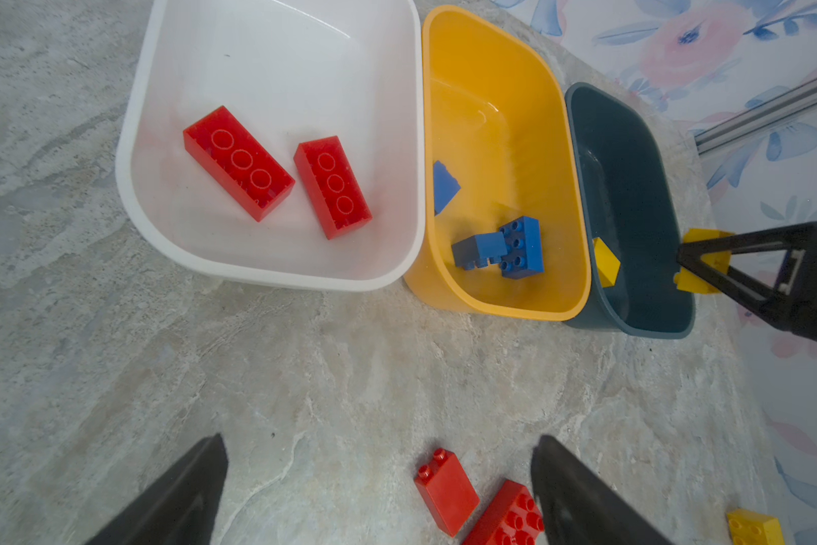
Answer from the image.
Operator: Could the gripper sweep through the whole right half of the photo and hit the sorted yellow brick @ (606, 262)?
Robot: yes
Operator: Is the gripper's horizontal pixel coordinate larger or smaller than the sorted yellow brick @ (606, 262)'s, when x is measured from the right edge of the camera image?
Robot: larger
